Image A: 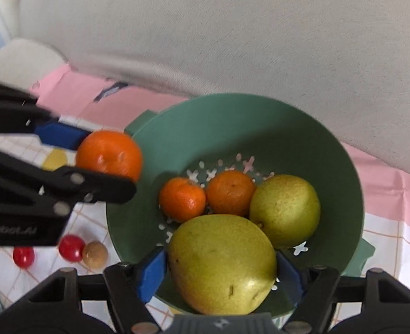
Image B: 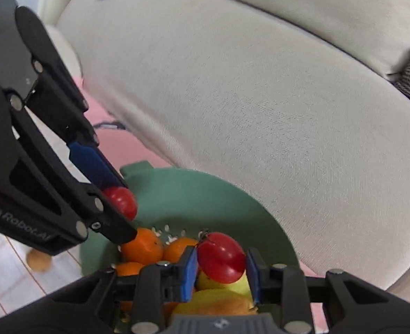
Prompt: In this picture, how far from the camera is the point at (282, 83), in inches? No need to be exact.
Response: 14

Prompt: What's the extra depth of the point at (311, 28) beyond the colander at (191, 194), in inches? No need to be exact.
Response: 3

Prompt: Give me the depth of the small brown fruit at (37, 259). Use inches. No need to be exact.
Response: 8

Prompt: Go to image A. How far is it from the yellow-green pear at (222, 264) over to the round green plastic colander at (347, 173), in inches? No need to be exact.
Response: 5

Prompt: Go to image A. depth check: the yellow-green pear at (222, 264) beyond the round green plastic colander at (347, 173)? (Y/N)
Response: N

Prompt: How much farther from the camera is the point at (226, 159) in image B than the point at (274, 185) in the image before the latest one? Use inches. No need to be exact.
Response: 7

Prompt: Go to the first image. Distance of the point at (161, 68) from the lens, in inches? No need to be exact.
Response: 15

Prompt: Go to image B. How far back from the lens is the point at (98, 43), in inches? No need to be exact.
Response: 19

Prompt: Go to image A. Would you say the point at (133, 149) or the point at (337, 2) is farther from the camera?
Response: point at (337, 2)

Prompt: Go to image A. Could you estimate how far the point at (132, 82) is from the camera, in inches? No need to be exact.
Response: 17

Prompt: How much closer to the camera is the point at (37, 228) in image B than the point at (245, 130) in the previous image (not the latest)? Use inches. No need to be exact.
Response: 7

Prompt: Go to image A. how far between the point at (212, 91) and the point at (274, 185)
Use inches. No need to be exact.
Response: 8

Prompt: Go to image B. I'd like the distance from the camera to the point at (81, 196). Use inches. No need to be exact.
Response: 5

